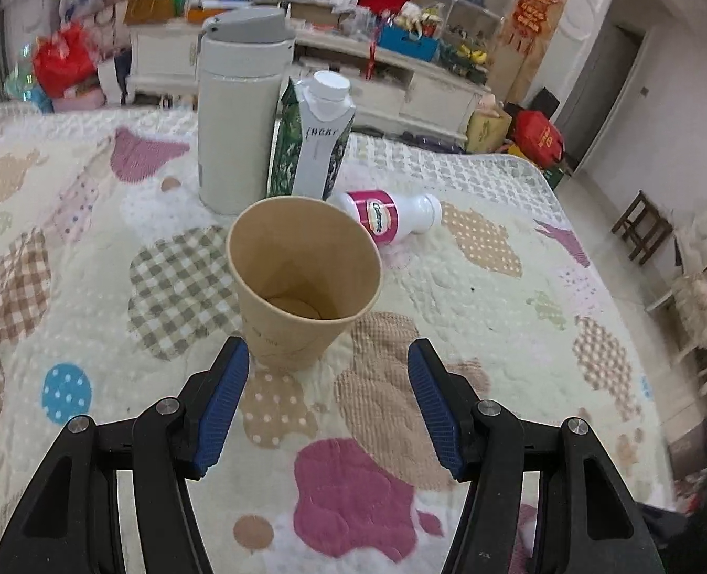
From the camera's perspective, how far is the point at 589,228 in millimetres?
1959

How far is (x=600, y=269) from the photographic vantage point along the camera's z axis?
1619 millimetres

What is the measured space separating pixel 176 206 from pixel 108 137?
0.15 meters

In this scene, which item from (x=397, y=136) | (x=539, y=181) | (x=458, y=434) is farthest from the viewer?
(x=397, y=136)

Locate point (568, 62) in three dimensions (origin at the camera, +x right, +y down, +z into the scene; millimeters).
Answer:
(1579, -1534, 1482)

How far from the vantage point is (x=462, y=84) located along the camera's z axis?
136.7cm

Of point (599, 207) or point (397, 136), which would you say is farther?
point (599, 207)

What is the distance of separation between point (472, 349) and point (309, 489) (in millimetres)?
161

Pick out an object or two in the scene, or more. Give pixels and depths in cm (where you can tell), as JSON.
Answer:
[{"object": "pink label", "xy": [389, 216], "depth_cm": 25.8}, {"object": "brown paper cup", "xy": [303, 282], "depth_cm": 20.1}, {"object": "tall grey flask", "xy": [237, 119], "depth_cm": 20.0}, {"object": "wooden stool", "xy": [641, 235]}, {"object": "green-and-white carton", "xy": [321, 140], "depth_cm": 22.4}]

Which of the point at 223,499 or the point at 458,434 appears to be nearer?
the point at 458,434

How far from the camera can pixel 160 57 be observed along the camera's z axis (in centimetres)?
112.5

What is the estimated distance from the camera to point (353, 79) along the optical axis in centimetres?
139.5

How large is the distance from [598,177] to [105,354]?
12.747 ft

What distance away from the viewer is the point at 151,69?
3.812 feet

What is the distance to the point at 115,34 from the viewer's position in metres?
1.00

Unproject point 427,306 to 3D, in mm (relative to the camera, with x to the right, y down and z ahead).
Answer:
(60, 16, 260)

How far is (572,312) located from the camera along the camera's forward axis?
32.5 cm

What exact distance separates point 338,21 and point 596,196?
2996 millimetres
